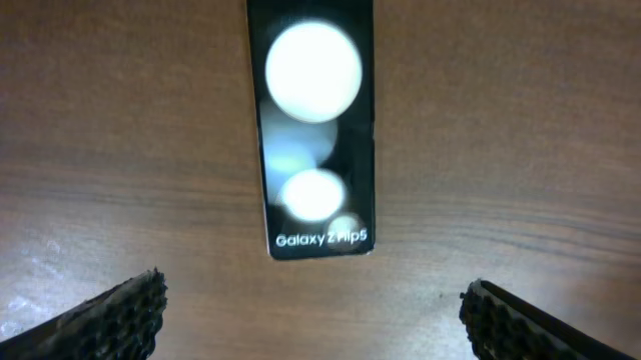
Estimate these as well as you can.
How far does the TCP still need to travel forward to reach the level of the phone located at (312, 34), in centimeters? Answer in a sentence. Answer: To be level with the phone located at (312, 34), the gripper must still advance 13.1 centimeters.
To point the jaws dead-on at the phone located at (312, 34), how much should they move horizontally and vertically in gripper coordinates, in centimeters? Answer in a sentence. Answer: In the gripper's frame, pointing the fingers straight at the phone located at (312, 34) calls for a shift of 0.4 centimeters to the left and 6.6 centimeters up.
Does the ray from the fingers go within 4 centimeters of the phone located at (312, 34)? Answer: no
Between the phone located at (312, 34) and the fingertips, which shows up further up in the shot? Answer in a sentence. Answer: In the shot, the phone located at (312, 34) appears further up.
